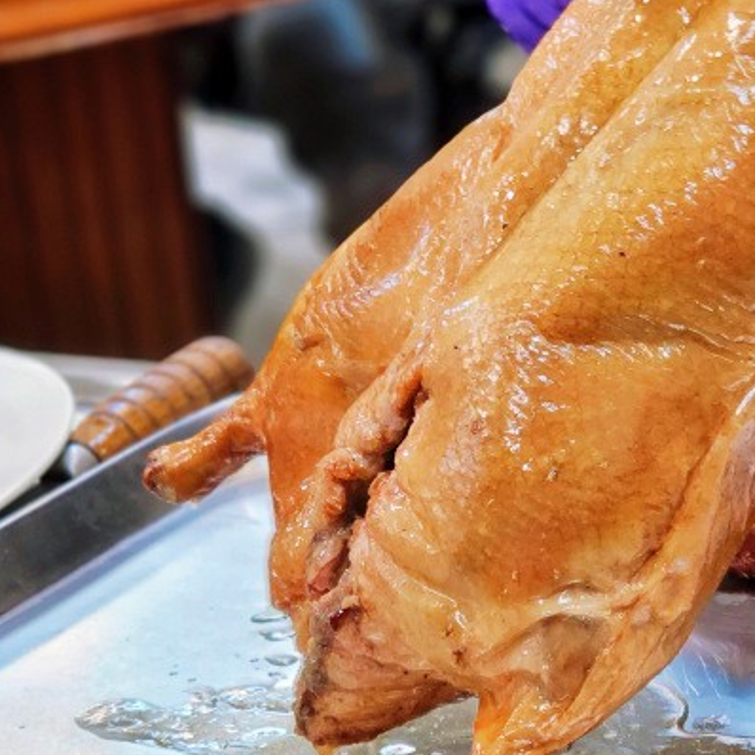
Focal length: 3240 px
### Between the glossy duck breast and the wooden knife handle, which is further from where the shot was taken? Reply in plain English.
The wooden knife handle is the more distant one.

### Between point (564, 460) and point (40, 573), which is further from where the shot was taken? Reply in plain English.
Point (40, 573) is the more distant one.

### Is the gap between the camera and point (480, 323) smaller than 70 in?
yes

### Give the depth of point (323, 541) relative to the camera. Reply in plain English.
Point (323, 541) sits about 44.5 in away.

### Judging from the image, how far is the wooden knife handle seen at (164, 395) from the glossy duck breast seen at (634, 302)? Reply in plain English.
It comes to 14.0 in.

### How far do you reckon point (323, 541) is from point (40, 573)? Reply in plain English.
Around 8.0 in, point to point.

